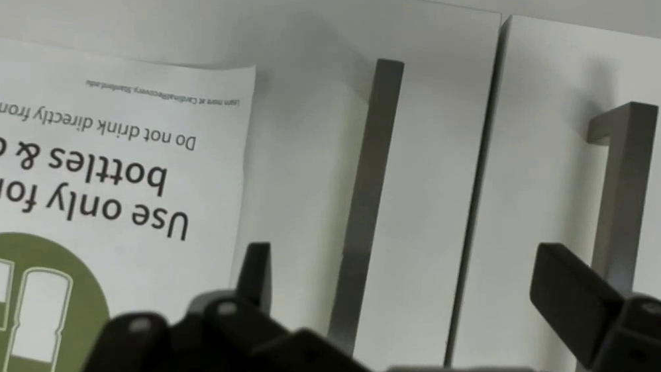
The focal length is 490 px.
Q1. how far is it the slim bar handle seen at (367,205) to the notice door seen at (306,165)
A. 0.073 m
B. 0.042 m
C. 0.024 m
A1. B

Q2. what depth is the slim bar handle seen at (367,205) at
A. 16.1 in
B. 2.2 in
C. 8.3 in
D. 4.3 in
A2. C

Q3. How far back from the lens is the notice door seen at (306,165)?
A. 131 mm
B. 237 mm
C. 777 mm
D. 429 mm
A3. B

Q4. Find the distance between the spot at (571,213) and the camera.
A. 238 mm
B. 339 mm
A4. A

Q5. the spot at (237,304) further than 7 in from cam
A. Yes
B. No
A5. B

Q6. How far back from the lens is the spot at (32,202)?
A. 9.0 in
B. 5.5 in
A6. A

